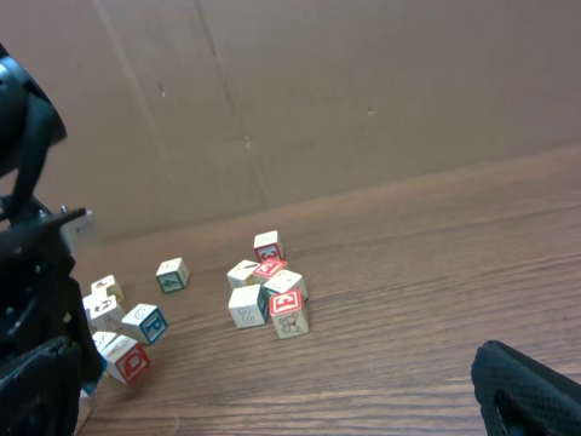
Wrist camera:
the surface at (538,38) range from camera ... 497 millimetres.
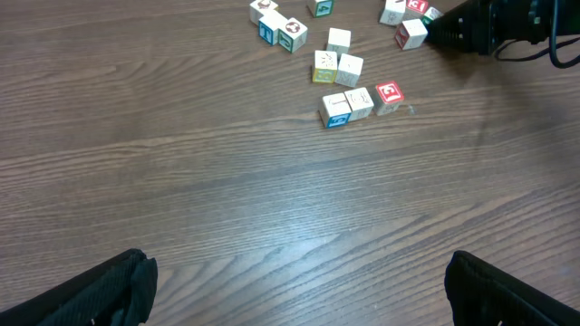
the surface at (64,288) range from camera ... 67 millimetres.
